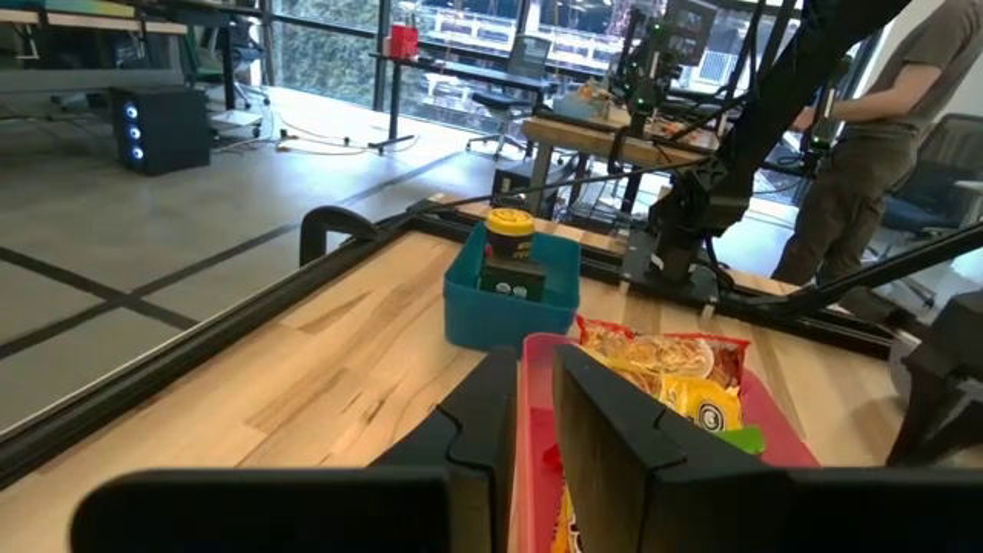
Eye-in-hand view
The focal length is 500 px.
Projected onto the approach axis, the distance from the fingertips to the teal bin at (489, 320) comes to 32.1 centimeters.
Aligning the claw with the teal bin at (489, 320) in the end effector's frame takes 1.6 centimeters left and 13.4 centimeters down.
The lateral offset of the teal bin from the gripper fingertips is 1.6 centimeters left.
